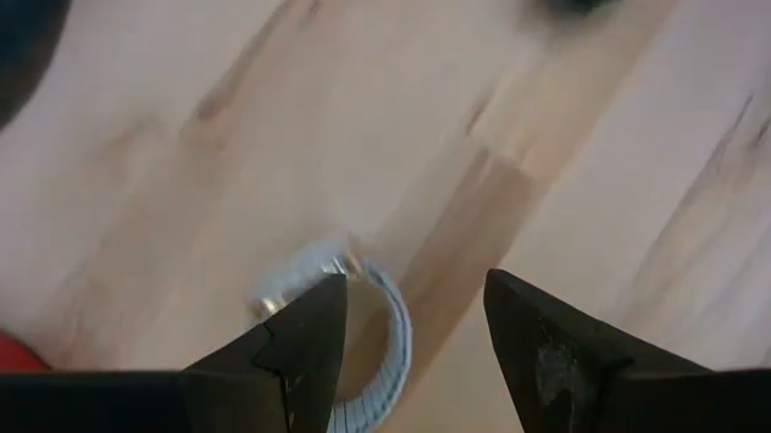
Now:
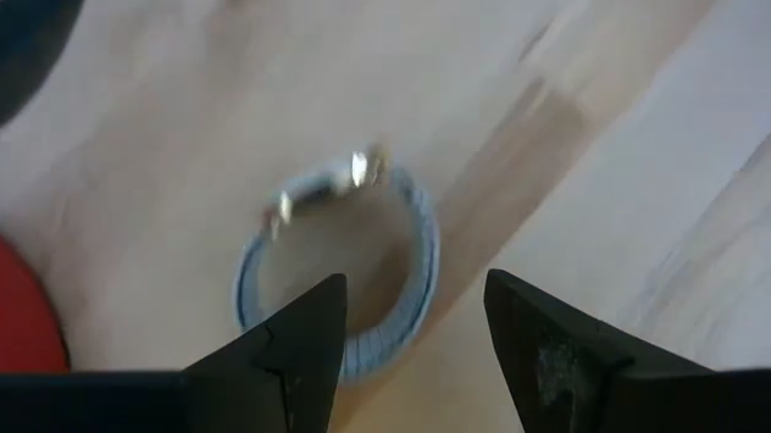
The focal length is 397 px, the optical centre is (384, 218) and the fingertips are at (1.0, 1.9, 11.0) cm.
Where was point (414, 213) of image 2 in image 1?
[385, 291]
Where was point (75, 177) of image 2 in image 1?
[84, 288]
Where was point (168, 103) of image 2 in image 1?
[158, 211]
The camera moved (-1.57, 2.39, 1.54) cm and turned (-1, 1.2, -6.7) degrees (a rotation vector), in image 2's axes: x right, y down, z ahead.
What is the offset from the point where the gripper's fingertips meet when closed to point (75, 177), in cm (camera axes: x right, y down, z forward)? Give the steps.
Match in image 1: (84, 288)
Lens distortion: small
Without the rotation = (84, 288) rotated by (1, -1.2, 6.7) degrees = (66, 246)
Disparity in y = 246 - 177 = 69 px
Pixels from centre = 246 - 218 = 28 px
Depth = (focal length × move down - pixels from centre × move ahead) / disparity = (397 × 2.39 - 28 × 1.54) / 69 = (948.83 - 43.12) / 69 = 905.71 / 69 = 13.1 cm
Right of the camera ≈ -10.4 cm
Down from the camera ≈ -1.4 cm
From the fingertips = (right, down, depth) - fingertips = (-10.4, -1.4, 13.1) - (1.0, 1.9, 11.0) = (-11.4, -3.3, 2.1) cm
Is that point where the fingertips would close? no
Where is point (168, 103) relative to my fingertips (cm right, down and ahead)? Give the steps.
Match in image 1: (158, 211)
Lens distortion: small
Without the rotation = (158, 211) rotated by (1, -1.2, 6.7) degrees = (149, 177)
Disparity in y = 177 - 103 = 74 px
Pixels from centre = 177 - 218 = -41 px
Depth = (focal length × move down - pixels from centre × move ahead) / disparity = (397 × 2.39 - (-41) × 1.54) / 74 = (948.83 - (-63.14)) / 74 = 1011.97 / 74 = 13.7 cm
Right of the camera = (x - centre x) × depth / focal length = (168 - 384) × 13.7 / 397 = -7.5 cm
Down from the camera = (y - centre y) × depth / focal length = (103 - 218) × 13.7 / 397 = -4.0 cm
From the fingertips = (right, down, depth) - fingertips = (-7.5, -4.0, 13.7) - (1.0, 1.9, 11.0) = (-8.5, -5.9, 2.7) cm
Is that point where the fingertips would close? no
